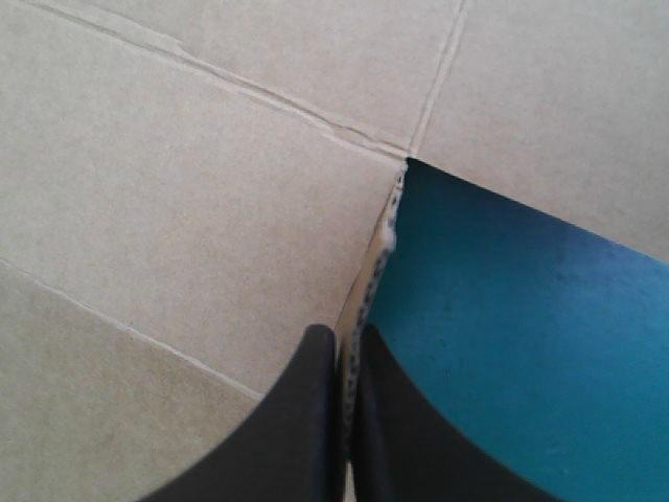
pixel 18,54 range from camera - 22 centimetres.
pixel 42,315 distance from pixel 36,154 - 7 centimetres.
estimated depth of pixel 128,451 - 24 centimetres.
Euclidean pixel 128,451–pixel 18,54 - 18 centimetres.
